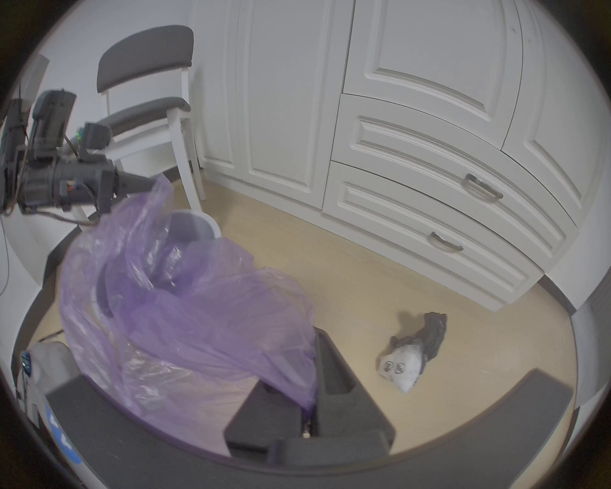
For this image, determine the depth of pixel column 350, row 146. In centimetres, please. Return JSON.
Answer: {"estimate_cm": 38.9}
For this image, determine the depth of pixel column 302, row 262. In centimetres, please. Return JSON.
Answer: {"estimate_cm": 51.0}
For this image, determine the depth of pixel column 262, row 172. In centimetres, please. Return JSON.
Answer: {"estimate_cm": 61.4}
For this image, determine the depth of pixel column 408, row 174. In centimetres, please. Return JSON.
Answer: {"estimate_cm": 35.0}
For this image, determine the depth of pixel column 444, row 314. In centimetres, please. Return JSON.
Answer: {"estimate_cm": 30.5}
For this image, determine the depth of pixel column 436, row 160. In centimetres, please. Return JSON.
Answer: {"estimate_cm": 29.3}
